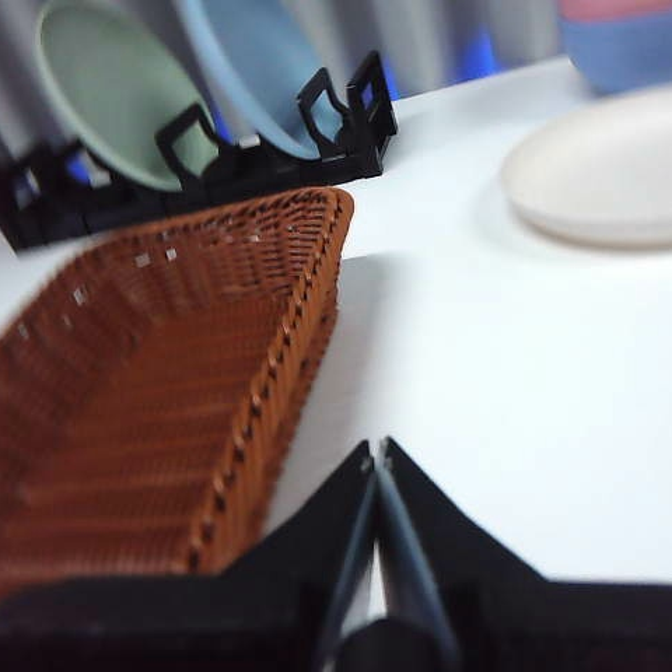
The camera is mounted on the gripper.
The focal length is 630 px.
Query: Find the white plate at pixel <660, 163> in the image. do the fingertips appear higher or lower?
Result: In the image, the fingertips appear lower than the white plate at pixel <660, 163>.
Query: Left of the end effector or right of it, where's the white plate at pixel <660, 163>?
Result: Right, no doubt.
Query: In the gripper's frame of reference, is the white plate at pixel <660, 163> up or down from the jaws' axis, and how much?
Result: It's 2.6 centimetres up.
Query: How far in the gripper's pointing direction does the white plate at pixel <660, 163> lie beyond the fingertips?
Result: 32.8 centimetres.
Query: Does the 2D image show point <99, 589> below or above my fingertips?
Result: In the 2D image, point <99, 589> is below the fingertips.
